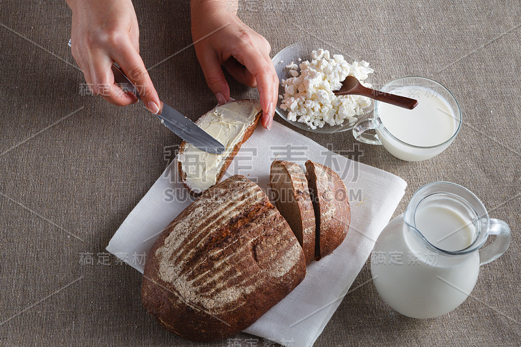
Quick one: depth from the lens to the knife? 715 mm.
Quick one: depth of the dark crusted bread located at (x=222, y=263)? 625 mm.
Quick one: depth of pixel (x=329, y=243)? 677 mm.
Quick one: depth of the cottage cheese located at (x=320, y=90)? 723 mm.
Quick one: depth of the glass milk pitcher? 576 mm.
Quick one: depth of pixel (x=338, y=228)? 676 mm.
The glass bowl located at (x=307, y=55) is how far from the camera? Looks like 785 mm.
